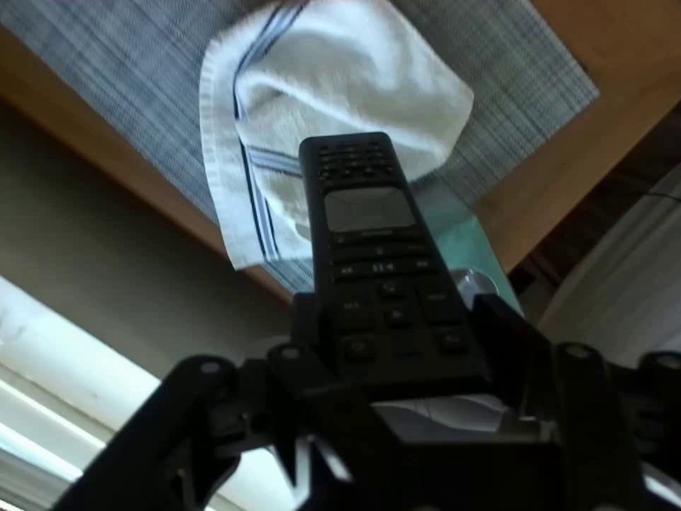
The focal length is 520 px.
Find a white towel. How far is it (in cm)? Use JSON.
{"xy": [323, 68], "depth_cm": 42.8}
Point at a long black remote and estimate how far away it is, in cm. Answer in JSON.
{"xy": [396, 336], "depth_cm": 14.6}
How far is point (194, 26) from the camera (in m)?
0.454
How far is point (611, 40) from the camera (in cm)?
44.0
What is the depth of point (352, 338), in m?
0.144
